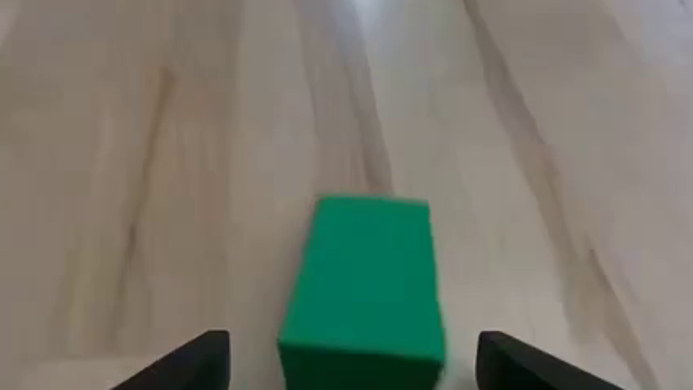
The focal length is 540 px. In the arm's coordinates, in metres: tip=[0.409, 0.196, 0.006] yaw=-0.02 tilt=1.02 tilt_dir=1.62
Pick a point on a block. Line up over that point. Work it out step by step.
Block: pixel (362, 302)
Going straight down, the gripper lands at: (354, 347)
Error right in the image ≈ 0.002 m
Error up in the image ≈ 0.004 m
Image right, in the arm's axes = (cos(yaw), sin(yaw)) = (cos(-0.02), sin(-0.02)) = (1.000, -0.020)
Image up, in the arm's axes = (-sin(yaw), cos(yaw)) = (0.020, 1.000)
Move = error right × image right + error up × image up = 0.002 × (1.000, -0.020) + 0.004 × (0.020, 1.000) = (0.002, 0.004) m
Goal = tip + move = (0.409, 0.196) + (0.002, 0.004) = (0.411, 0.200) m
Length of the move = √(0.002² + 0.004²) = 0.004 m
Lined up already (within 0.02 m)? 0.004 < 0.02, so yes
